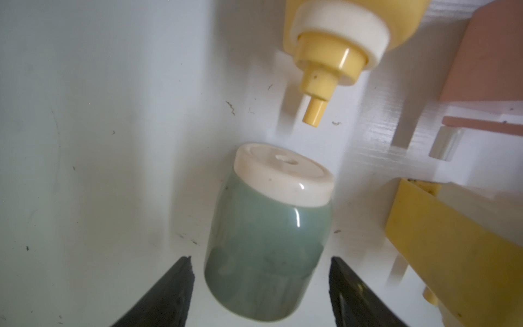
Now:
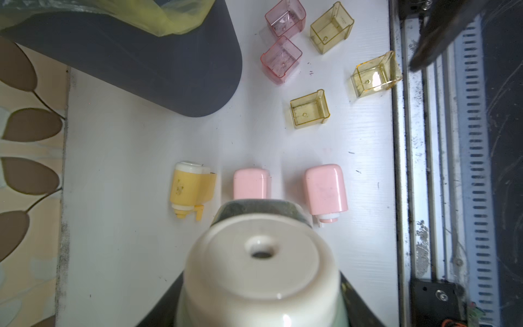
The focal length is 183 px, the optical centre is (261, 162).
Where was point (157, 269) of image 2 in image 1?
[174, 221]
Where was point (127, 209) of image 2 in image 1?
[83, 69]
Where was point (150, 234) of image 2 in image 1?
[153, 145]
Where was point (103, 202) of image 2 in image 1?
[1, 36]
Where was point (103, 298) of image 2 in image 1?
[56, 255]
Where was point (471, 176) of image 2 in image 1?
out of view
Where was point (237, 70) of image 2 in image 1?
out of view
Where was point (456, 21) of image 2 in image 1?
moved
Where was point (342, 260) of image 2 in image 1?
out of view
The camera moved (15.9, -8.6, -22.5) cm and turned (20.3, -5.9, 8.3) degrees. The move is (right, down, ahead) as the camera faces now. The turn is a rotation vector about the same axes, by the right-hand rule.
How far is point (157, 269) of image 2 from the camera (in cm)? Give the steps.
In image 1: (174, 221)
Lens distortion: small, but non-square pixels can throw off triangulation
Estimated depth ≈ 37.0 cm
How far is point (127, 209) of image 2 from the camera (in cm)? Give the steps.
In image 1: (83, 69)
Lens distortion: small, but non-square pixels can throw off triangulation
Estimated depth ≈ 38.8 cm
